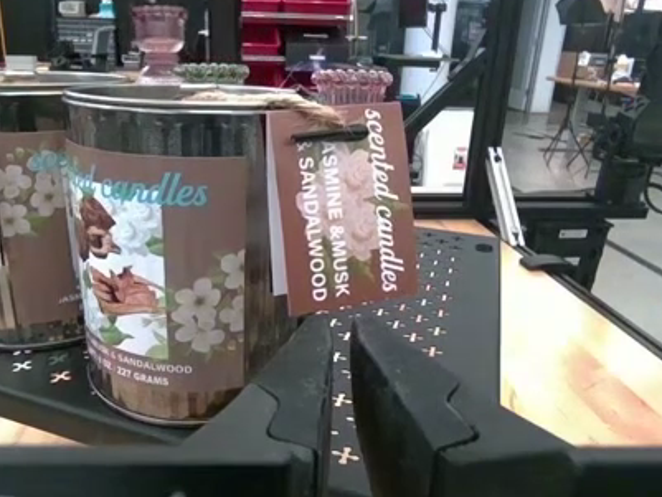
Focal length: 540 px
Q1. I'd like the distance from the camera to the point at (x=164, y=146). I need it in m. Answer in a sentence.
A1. Looking through the camera, the point at (x=164, y=146) is about 0.126m away.

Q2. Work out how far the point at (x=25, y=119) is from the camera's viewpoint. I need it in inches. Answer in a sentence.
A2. The estimated depth of the point at (x=25, y=119) from the camera is 6.4in.

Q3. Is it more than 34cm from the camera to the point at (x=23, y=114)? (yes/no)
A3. no

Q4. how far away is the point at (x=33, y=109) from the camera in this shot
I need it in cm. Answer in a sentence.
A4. From the viewpoint of this photo, the point at (x=33, y=109) is 16.3cm away.

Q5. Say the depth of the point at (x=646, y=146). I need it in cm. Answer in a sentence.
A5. In this image, the depth of the point at (x=646, y=146) is roughly 84.4cm.

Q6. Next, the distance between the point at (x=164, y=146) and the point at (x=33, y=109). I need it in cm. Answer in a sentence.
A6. Between the point at (x=164, y=146) and the point at (x=33, y=109), the distance is 6.9cm.

